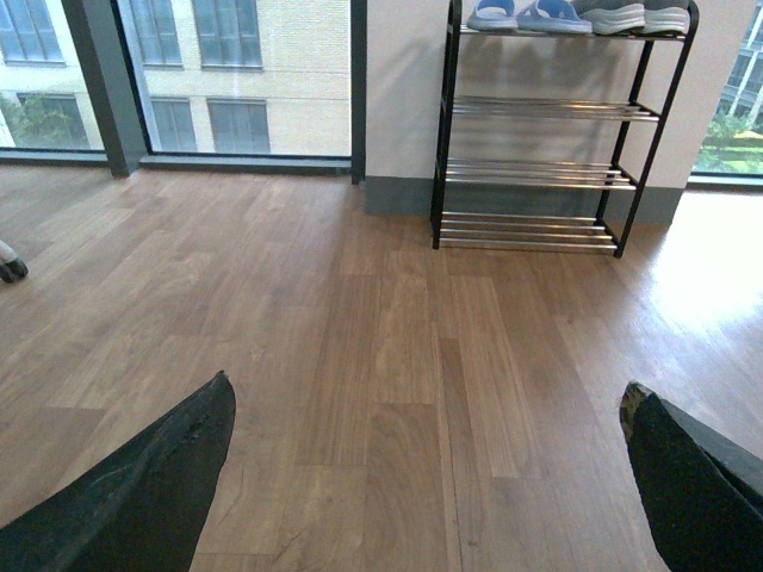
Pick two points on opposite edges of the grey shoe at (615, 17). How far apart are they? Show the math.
Actual span: about 11.7 cm
Edges: (581, 17), (644, 17)
Span in the image = 644 - 581 = 63 px
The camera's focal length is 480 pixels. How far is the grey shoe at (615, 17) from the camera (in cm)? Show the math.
Distance from the camera = focal length * actual span / span in the image = 480 * 11.7 / 63 = 89.1 cm
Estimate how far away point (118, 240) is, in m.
1.267
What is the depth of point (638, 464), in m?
0.092
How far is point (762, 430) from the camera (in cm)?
73.7
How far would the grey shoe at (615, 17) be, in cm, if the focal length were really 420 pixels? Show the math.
Distance from the camera = focal length * actual span / span in the image = 420 * 11.7 / 63 = 78.0 cm
